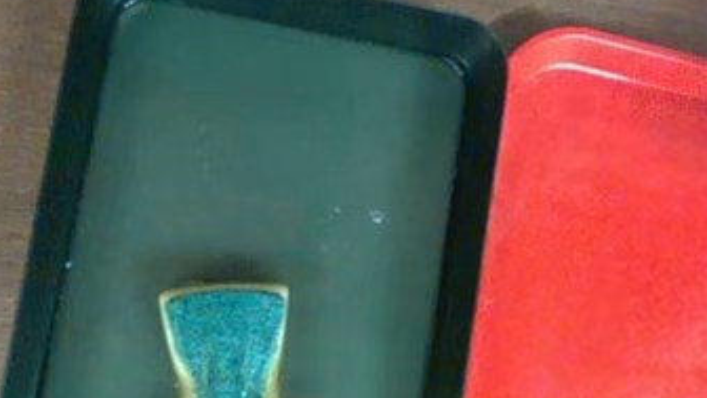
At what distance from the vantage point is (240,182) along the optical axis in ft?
1.060

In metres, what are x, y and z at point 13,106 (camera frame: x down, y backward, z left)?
(-0.042, -0.313, 0.154)

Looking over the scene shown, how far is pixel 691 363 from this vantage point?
1.145 ft

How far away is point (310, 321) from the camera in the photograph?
0.320 meters

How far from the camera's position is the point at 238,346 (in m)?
0.289

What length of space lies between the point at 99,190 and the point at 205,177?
0.155 ft

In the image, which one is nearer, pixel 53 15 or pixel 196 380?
pixel 196 380

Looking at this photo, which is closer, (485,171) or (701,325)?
(485,171)

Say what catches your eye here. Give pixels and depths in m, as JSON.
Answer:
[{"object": "dark green tray", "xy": [108, 190], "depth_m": 0.312}, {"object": "sponge", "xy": [228, 396], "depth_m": 0.285}]

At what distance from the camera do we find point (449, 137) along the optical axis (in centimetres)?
34.3

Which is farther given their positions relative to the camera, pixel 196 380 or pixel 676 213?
pixel 676 213

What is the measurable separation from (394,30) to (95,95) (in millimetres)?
144

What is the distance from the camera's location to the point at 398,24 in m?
0.336

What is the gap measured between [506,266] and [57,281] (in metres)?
0.210

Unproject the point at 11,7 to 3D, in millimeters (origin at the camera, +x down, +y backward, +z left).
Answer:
(-88, -318, 157)

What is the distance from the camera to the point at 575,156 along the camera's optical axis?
0.353 metres

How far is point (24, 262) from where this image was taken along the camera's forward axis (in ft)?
1.003

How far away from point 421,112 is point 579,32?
0.090 m
